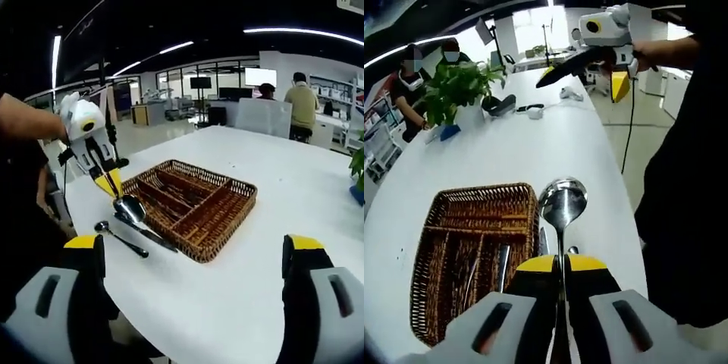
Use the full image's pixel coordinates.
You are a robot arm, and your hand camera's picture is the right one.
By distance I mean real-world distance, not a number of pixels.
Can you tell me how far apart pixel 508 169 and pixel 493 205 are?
0.113 metres

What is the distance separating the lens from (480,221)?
1.022 feet

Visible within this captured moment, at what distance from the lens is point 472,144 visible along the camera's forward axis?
53.3cm

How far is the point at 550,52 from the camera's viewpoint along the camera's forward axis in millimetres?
2073

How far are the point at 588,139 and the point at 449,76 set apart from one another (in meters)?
0.563

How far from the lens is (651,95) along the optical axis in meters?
2.395

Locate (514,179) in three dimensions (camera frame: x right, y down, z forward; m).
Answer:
(-0.076, -0.007, 0.381)

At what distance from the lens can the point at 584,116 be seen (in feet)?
1.739

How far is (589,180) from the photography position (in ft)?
1.123

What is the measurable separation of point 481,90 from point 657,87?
3444mm

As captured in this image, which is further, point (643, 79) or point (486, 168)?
point (643, 79)

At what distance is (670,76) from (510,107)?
101.78 inches

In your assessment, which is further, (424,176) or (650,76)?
(650,76)

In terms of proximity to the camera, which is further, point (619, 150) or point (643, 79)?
point (643, 79)

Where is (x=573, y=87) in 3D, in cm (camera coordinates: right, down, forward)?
(14.9, -53.6, 78.7)

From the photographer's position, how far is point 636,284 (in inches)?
7.44

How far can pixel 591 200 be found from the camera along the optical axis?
1.016 ft

